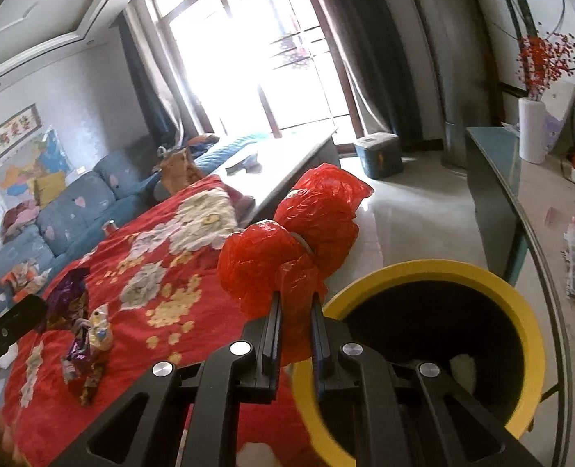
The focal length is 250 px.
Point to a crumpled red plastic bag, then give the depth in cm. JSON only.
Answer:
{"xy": [302, 239], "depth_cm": 13.2}

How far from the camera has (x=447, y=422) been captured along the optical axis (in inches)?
1.57

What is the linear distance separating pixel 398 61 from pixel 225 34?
1.642m

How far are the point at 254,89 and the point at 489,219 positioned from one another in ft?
7.331

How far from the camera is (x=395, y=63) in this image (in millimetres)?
1293

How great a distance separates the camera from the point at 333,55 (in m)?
1.652

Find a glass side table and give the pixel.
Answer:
[543,214]

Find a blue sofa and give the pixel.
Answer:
[71, 214]

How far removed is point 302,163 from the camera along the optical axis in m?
1.074

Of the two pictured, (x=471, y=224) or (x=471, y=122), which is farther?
(x=471, y=122)

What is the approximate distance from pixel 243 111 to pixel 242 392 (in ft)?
8.761

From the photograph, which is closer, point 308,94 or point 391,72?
point 391,72

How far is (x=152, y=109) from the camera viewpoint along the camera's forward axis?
2.154m

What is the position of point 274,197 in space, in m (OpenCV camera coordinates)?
(-0.045, -0.130, 0.892)

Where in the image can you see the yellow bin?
(531,328)

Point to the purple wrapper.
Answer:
[68, 296]

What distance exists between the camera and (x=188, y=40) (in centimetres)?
194.4

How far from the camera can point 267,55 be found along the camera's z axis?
1915 millimetres

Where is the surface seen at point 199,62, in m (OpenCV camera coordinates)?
(-0.946, -1.818, 2.099)

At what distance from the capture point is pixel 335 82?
1.842 metres

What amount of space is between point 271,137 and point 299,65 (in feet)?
2.435
